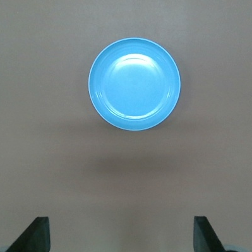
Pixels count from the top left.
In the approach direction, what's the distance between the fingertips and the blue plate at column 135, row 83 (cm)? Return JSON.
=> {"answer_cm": 39.3}
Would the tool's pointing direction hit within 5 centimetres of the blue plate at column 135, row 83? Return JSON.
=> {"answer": false}
